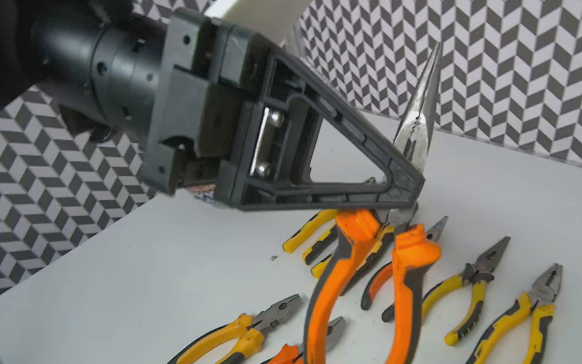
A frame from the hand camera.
depth to the spot at (206, 20) (mm): 134
estimated depth of the spot at (329, 59) (mm): 810
the spot at (312, 131) distance to camera (mm): 167
camera depth of the spot at (513, 129) (mm): 535
greater camera distance (the spot at (232, 251), the spot at (287, 83)): spot at (232, 251)
